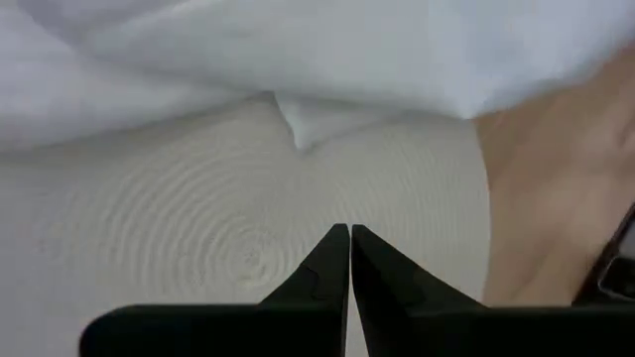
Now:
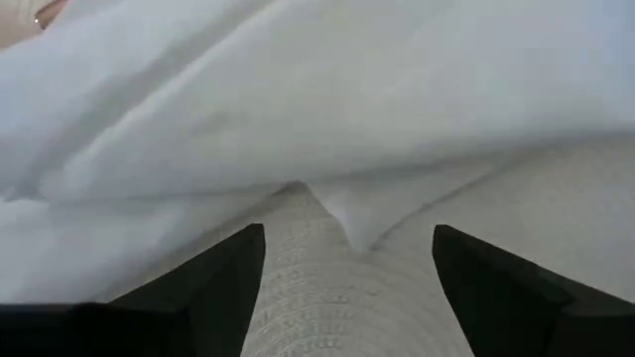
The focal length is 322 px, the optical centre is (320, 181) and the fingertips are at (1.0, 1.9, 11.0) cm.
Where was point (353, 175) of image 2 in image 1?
[306, 98]
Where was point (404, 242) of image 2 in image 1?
[326, 153]
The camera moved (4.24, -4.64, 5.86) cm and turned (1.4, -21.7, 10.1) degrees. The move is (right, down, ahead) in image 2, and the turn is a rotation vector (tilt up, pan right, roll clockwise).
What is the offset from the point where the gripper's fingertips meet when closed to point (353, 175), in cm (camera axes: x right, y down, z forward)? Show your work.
In image 1: (306, 98)
Lens distortion: small
Corrected for the turn = (306, 98) rotated by (-1.4, 21.7, -10.1) degrees = (416, 95)
Parallax in y = 95 - 175 = -80 px
Pixels from centre = 95 - 181 = -86 px
Depth = (focal length * move down - pixels from centre * move ahead) / parallax = (322 * (-4.64) - (-86) * 5.86) / (-80) = (-1494.08 - (-503.96)) / (-80) = -990.12 / (-80) = 12.4 cm
Right of the camera = (x - centre x) * depth / focal length = (353 - 320) * 12.4 / 322 = 1.3 cm
Down from the camera = (y - centre y) * depth / focal length = (175 - 181) * 12.4 / 322 = -0.2 cm
Offset = (right, down, depth) - fingertips = (1.3, -0.2, 12.4) - (1.0, 1.9, 11.0) = (0.3, -2.1, 1.4) cm
If I closed now, would that point be between the fingertips? no
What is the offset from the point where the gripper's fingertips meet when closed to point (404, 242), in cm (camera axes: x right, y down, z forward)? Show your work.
In image 1: (326, 153)
Lens distortion: small
Corrected for the turn = (326, 153) rotated by (-1.4, 21.7, -10.1) degrees = (449, 147)
Parallax in y = 147 - 242 = -95 px
Pixels from centre = 147 - 181 = -34 px
Depth = (focal length * move down - pixels from centre * move ahead) / parallax = (322 * (-4.64) - (-34) * 5.86) / (-95) = (-1494.08 - (-199.24)) / (-95) = -1294.84 / (-95) = 13.6 cm
Right of the camera = (x - centre x) * depth / focal length = (404 - 320) * 13.6 / 322 = 3.5 cm
Down from the camera = (y - centre y) * depth / focal length = (242 - 181) * 13.6 / 322 = 2.6 cm
Offset = (right, down, depth) - fingertips = (3.5, 2.6, 13.6) - (1.0, 1.9, 11.0) = (2.5, 0.7, 2.6) cm
If I closed now, would that point be between the fingertips? no
